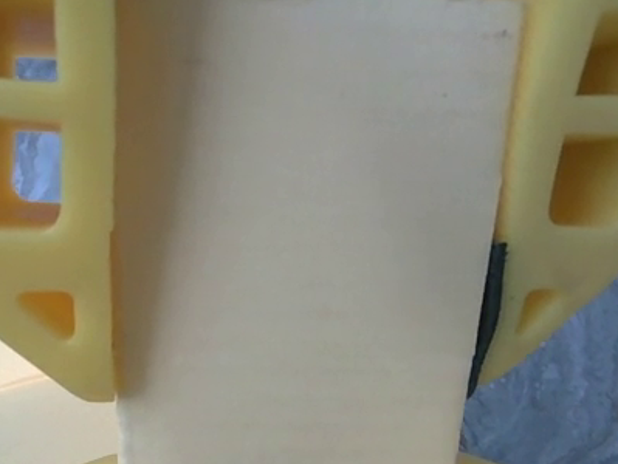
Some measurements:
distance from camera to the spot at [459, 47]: 6 cm
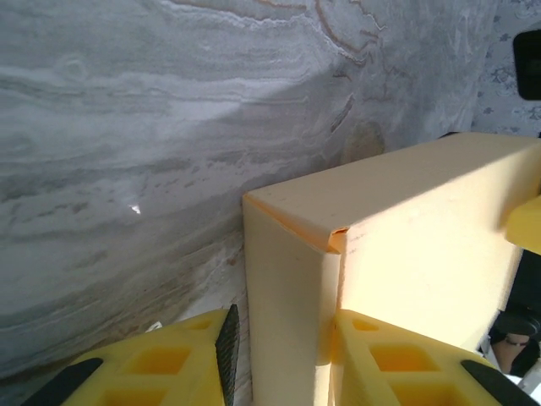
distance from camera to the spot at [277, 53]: 10 cm
